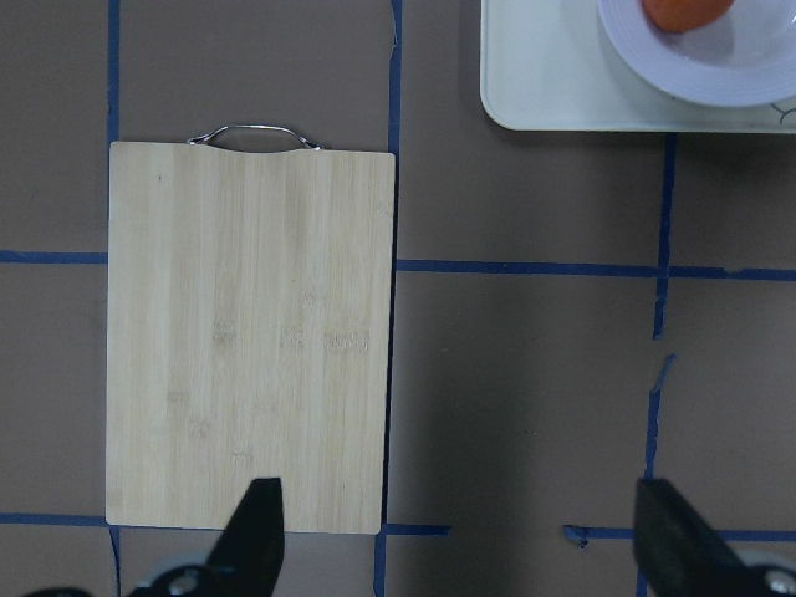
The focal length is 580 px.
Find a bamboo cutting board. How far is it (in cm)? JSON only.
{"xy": [250, 260], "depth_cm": 49.5}
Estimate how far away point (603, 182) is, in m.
0.501
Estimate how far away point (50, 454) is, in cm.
51.6
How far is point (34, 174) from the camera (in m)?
0.499
